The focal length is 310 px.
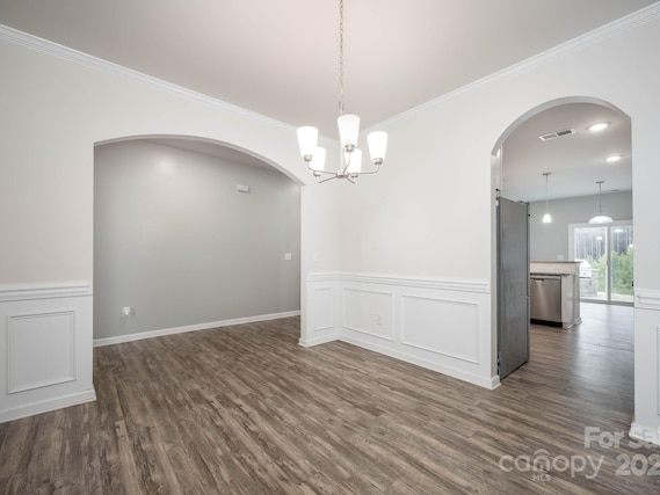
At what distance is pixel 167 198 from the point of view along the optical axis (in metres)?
4.99

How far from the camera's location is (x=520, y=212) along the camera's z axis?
3587 mm

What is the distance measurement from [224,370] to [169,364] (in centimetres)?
72

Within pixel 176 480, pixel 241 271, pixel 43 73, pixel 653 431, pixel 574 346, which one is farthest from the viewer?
pixel 241 271

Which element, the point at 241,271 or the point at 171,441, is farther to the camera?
the point at 241,271

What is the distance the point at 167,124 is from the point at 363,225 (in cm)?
262

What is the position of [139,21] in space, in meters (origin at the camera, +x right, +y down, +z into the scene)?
(-1.43, -1.70, 2.33)

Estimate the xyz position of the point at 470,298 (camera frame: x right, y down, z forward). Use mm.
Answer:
(1443, 524, 3154)

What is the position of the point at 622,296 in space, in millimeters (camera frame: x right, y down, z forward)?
(7926, 1320, 8281)

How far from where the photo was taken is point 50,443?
2.16 metres

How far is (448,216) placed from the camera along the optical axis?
3.34m

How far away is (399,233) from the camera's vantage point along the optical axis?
385cm

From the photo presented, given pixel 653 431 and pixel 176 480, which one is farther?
pixel 653 431

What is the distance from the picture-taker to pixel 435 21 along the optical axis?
7.52 feet

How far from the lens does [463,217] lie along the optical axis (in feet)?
10.5

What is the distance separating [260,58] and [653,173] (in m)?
3.20

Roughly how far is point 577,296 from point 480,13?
19.1 ft

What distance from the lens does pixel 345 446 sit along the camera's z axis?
210cm

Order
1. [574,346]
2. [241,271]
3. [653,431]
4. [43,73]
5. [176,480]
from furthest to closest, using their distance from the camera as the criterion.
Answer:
[241,271]
[574,346]
[43,73]
[653,431]
[176,480]

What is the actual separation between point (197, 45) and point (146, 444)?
122 inches

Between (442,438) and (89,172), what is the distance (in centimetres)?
364

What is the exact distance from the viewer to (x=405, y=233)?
378cm
